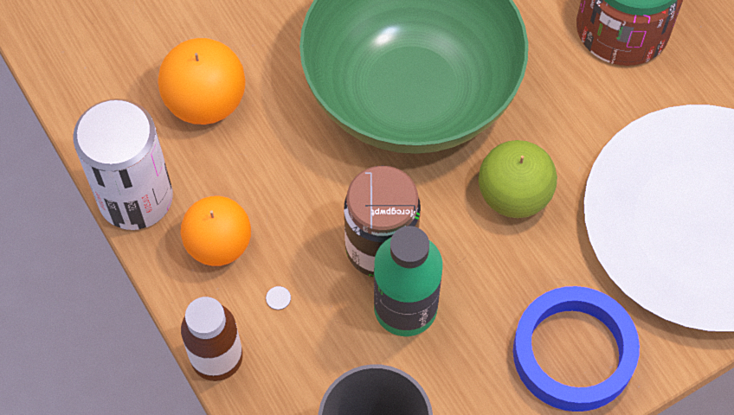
Where along the depth axis is the bottle at (x=211, y=339), counting from the camera (centimeters)?
Answer: 109.2 centimetres.
what depth is the bowl at (x=414, y=67) at
I need it in centimeters.
Answer: 128.7 centimetres.
Which would the camera see as farther away: the spot at pixel (x=427, y=402) or the spot at pixel (x=277, y=258)?
Answer: The spot at pixel (x=277, y=258).
From where the camera sits, does the jar at (x=377, y=213) lie nearer than the spot at pixel (x=119, y=60)?
Answer: Yep.
What's the depth to the spot at pixel (x=649, y=132) (centimeters)?
Answer: 124.2 centimetres.
Depth comparison between the spot at pixel (x=380, y=387) and the spot at pixel (x=361, y=35): which is farther?
Answer: The spot at pixel (x=361, y=35).
What depth would a depth sensor at the camera report for the spot at pixel (x=673, y=400) (centimeters)?
Answer: 116.5 centimetres.
